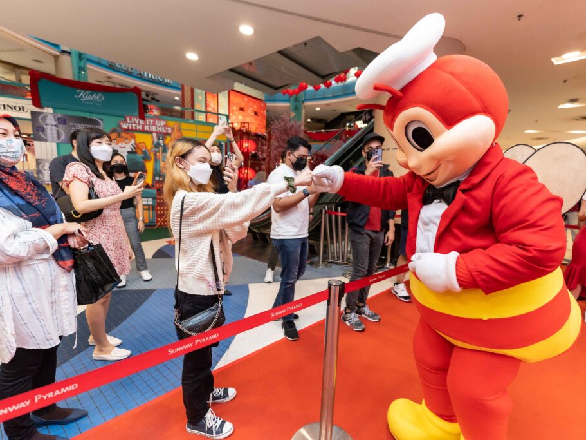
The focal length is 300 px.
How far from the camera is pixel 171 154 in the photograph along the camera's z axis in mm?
1465

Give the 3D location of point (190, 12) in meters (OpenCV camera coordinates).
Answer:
(-1.21, -2.44, 3.58)

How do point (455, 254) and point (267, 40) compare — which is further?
point (267, 40)

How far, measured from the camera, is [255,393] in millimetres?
1858

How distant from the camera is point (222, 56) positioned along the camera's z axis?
4.93 meters

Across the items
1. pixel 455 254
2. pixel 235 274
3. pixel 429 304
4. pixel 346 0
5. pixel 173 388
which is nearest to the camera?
pixel 455 254

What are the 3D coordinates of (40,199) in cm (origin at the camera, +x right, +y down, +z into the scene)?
(-113, -9, 139)

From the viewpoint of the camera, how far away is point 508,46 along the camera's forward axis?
3676mm

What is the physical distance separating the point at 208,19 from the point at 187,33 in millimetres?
591

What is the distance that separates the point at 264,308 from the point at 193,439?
151 cm

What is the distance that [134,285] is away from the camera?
3.54m

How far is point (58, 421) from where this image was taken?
1.64 m

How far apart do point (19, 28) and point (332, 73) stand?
5.60 meters

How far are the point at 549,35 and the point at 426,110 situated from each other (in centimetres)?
385

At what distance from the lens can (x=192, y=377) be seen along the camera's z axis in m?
1.44

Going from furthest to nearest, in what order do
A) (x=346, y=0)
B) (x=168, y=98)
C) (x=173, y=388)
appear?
(x=168, y=98) > (x=346, y=0) > (x=173, y=388)

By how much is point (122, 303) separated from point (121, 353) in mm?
1020

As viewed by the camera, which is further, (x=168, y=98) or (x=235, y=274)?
(x=168, y=98)

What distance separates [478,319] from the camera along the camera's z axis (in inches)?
42.8

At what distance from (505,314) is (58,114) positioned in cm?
643

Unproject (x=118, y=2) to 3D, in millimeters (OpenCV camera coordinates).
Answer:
(-1957, -2439, 3444)

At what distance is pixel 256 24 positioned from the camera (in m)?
3.73

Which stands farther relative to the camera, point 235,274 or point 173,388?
point 235,274
